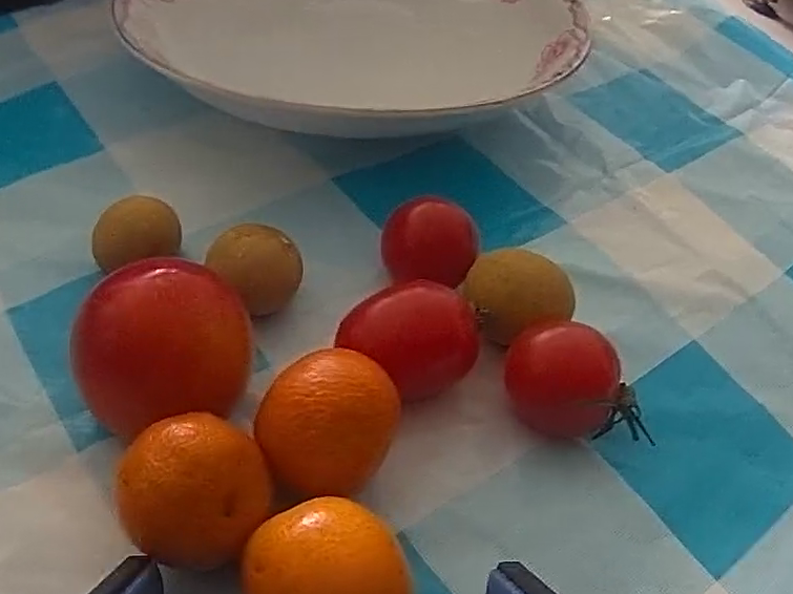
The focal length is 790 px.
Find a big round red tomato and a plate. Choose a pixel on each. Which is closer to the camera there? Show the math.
Big round red tomato: pixel (418, 329), depth ≈ 18.6 cm
Plate: pixel (308, 21), depth ≈ 30.2 cm
Depths: 18.6 < 30.2
Closer to the camera: big round red tomato
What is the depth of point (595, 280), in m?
0.229
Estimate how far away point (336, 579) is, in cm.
14.3
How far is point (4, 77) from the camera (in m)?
0.284
